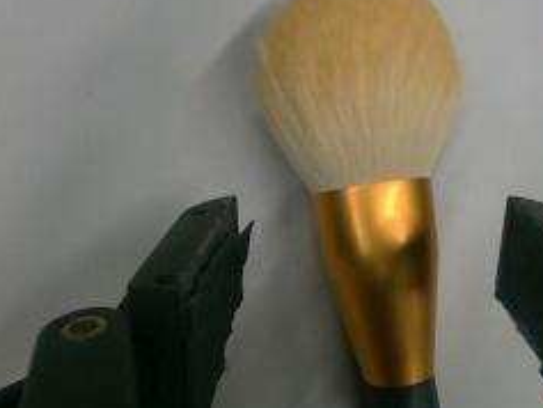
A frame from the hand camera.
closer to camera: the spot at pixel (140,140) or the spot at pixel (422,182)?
spot at pixel (422,182)
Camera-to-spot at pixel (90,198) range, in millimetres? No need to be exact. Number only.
127
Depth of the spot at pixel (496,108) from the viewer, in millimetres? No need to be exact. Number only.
138
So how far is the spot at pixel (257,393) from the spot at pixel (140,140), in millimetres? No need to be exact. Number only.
70
